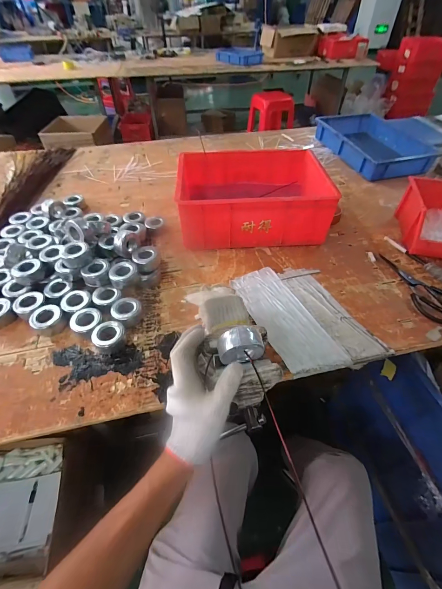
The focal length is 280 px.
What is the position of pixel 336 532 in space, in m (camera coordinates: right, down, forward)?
(0.199, 0.411, 0.491)

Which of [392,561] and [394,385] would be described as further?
[392,561]

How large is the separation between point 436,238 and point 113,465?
1219 mm

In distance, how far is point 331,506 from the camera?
51.5 cm

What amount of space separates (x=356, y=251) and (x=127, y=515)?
0.759m

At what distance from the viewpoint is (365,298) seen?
0.664m

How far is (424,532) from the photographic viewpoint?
2.333 feet

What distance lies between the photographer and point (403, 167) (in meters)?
1.035

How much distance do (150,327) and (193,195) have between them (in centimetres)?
51.8

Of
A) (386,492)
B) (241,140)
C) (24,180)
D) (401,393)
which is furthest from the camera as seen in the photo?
(241,140)

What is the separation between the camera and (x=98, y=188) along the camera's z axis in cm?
104.8

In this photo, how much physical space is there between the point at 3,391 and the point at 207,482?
16.60 inches

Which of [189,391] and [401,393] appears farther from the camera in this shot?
[401,393]

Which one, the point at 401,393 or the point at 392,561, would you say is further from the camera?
the point at 392,561

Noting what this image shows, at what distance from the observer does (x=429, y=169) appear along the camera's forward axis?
1.071 meters

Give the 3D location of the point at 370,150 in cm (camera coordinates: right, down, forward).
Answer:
(69.8, -67.6, 133.2)

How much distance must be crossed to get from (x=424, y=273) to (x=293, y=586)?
711 mm

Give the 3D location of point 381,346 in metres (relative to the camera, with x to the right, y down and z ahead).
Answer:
(0.324, 0.105, 0.573)

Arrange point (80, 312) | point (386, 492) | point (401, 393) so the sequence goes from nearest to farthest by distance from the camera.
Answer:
point (80, 312) < point (401, 393) < point (386, 492)

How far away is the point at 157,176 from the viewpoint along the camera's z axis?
3.658ft

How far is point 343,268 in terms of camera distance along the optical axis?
0.741 metres

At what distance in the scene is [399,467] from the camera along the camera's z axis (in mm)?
737

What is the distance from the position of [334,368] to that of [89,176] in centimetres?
111.0
